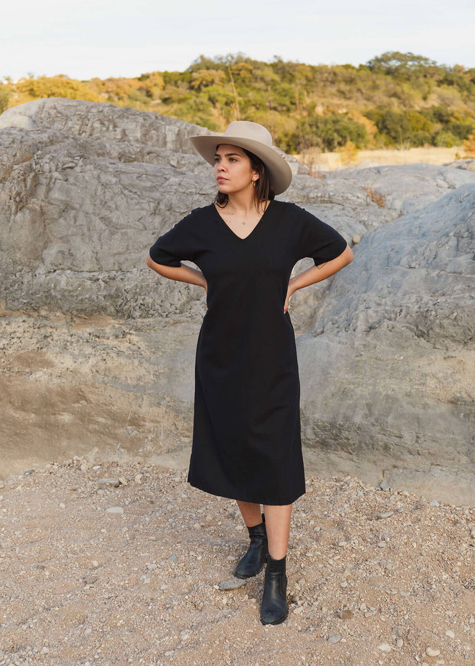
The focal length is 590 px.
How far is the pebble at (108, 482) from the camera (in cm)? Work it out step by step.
Edges: (97, 482), (120, 483)
Real size ≈ 15.2 cm
Size in the image = √((120 − 97)² + (483 − 482)²) = 23 px
Distance = focal length × real size / size in the image = 590 × 15.2 / 23 = 389.9 cm
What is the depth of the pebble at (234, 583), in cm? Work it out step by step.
Edges: (217, 586), (246, 581)
Real size ≈ 13.8 cm
Size in the image = √((246 − 217)² + (586 − 581)²) = 29 px
Distance = focal length × real size / size in the image = 590 × 13.8 / 29 = 280.8 cm
